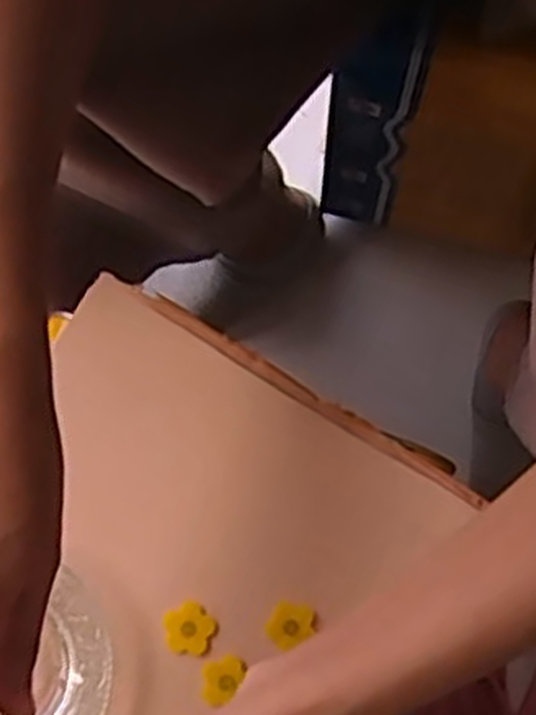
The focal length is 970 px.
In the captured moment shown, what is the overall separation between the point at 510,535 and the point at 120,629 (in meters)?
0.228

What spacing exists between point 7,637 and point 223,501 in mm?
169

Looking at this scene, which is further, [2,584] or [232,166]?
[232,166]

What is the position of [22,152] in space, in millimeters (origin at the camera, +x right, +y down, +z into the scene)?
(-82, -68, 326)

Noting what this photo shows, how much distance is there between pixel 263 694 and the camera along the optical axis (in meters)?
0.298

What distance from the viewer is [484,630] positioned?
0.285 meters

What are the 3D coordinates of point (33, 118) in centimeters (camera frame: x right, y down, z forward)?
(-7.9, -8.0, 32.9)

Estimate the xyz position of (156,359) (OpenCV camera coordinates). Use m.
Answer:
(-0.056, 0.001, 0.484)

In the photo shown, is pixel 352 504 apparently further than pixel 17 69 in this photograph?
Yes

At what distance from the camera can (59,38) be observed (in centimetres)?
33.4

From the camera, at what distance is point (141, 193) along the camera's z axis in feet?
1.571

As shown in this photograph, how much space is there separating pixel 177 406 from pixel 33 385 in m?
0.159

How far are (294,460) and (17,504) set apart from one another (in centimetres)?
18.8

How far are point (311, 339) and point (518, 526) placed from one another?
0.443m

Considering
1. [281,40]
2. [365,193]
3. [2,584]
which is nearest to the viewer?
[2,584]

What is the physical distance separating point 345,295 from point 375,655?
477 millimetres

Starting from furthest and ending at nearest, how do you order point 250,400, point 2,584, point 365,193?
point 365,193
point 250,400
point 2,584

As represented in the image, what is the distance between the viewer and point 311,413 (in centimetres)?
48.2

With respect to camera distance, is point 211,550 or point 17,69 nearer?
point 17,69

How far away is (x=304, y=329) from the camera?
0.737m

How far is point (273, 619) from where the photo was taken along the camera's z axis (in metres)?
0.461

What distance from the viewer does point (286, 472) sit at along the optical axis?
0.477 m

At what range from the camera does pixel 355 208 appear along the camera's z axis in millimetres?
708
